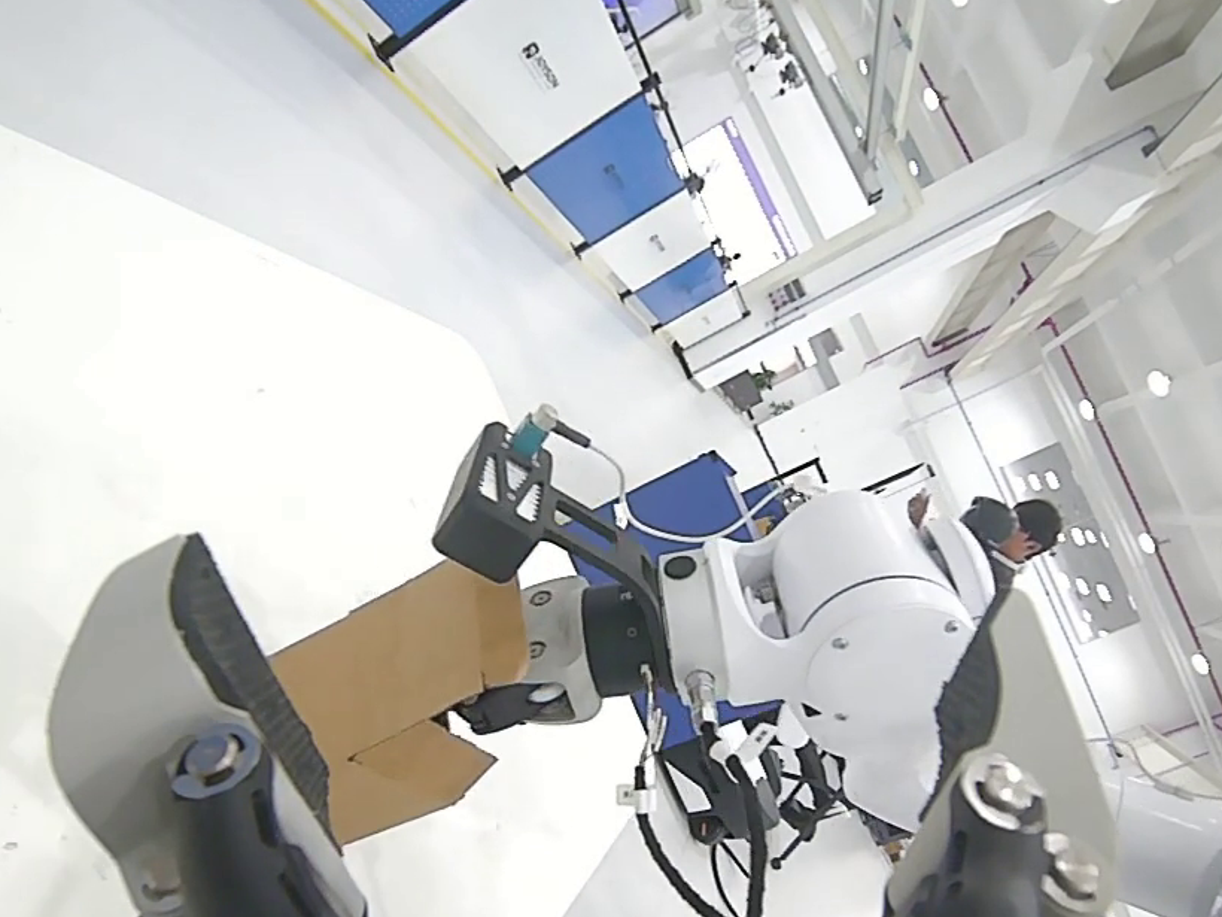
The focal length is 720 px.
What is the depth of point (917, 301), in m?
7.198
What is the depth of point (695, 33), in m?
5.987
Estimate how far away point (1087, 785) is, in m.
0.086
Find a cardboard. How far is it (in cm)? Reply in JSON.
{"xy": [371, 683], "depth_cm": 33.7}
